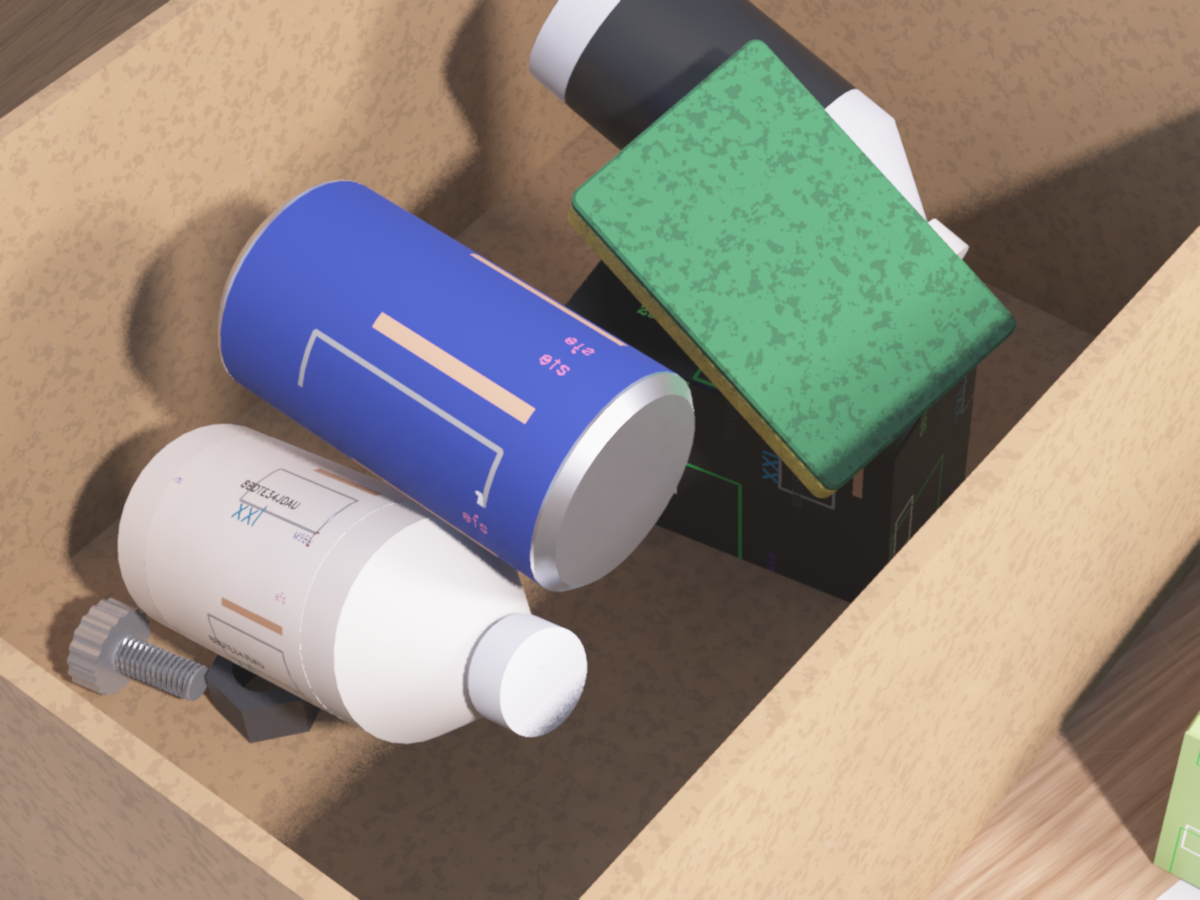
Question: Tell me the distance from the viewpoint to the bottle at column 340, row 590. Answer in inches. Roughly is fine. Reply in plain English.
Answer: Depth: 25 in.

Question: Which has the larger distance to the camera, the bolt at column 128, row 654 or pixel column 705, row 826? Reply in plain English.
Answer: It would be the bolt at column 128, row 654.

Question: Estimate the camera's range to pixel column 969, row 29. Answer in inches. Roughly is fine. Reply in plain English.
Answer: Roughly 31 in.

Question: Can you tell me whether pixel column 202, row 650 or pixel column 1153, row 397 is closer to the camera? Reply in plain English.
Answer: The nearer one is pixel column 1153, row 397.

Question: Depth of the sponge at column 789, row 268 from the viewer in inches? Roughly is fine. Reply in plain English.
Answer: Close to 26 in.

Question: Report the depth value at the can at column 456, row 382. Answer in inches. Roughly is fine. Reply in plain English.
Answer: Somewhere near 24 in.

